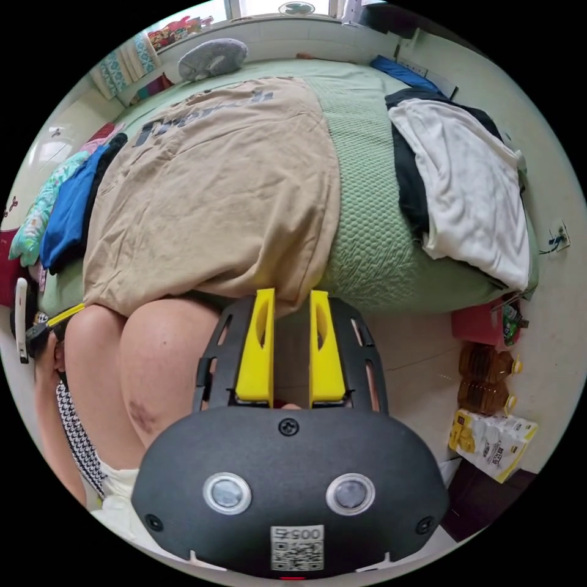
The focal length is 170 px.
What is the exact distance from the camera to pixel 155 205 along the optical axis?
0.167 metres

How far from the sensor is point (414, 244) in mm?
153

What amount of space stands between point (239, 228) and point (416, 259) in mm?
188

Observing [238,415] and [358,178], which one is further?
[358,178]

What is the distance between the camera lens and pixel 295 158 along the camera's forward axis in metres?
0.160

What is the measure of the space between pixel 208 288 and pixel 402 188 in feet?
0.764

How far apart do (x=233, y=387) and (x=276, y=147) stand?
0.247 meters

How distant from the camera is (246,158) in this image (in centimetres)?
16.7

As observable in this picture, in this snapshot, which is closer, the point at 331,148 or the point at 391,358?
the point at 331,148

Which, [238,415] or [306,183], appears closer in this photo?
[238,415]

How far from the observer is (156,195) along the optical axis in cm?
17.1

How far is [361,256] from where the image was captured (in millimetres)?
154

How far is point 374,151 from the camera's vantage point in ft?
0.542

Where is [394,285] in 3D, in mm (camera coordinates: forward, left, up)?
(167, -110, 11)

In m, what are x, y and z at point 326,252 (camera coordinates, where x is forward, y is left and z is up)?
(0.145, -0.029, 0.038)

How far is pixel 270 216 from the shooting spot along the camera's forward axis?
0.488 feet

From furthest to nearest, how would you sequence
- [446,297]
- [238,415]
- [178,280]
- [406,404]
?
[406,404], [446,297], [178,280], [238,415]

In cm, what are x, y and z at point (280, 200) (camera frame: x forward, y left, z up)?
(15.0, 1.3, 9.2)

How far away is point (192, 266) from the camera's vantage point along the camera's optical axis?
0.146m

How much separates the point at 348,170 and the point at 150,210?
26.2 cm

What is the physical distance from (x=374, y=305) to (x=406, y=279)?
0.154 feet

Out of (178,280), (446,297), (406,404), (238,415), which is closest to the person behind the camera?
(238,415)

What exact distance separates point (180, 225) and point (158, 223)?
0.141ft
